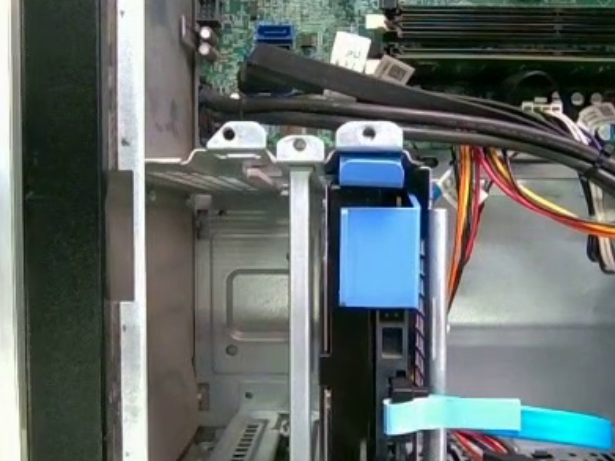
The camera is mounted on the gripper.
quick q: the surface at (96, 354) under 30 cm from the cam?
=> yes
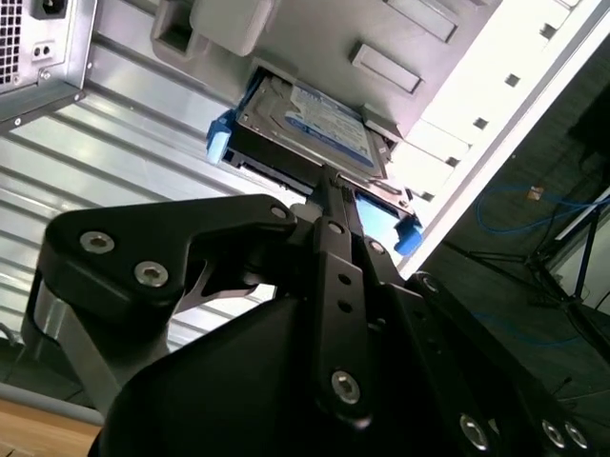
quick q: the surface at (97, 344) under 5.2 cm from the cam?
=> no
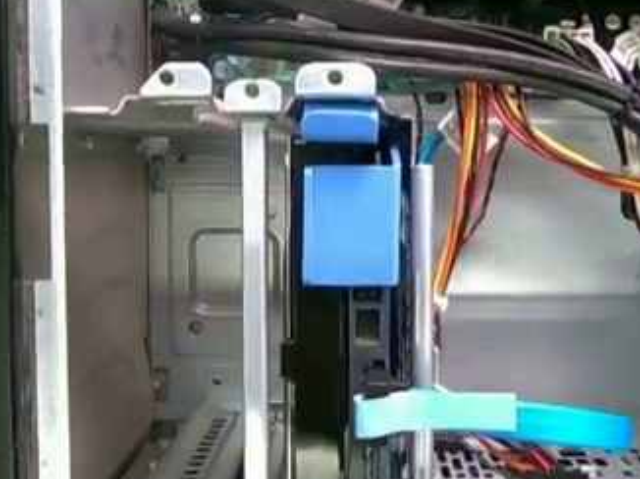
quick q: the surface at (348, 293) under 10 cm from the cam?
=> no
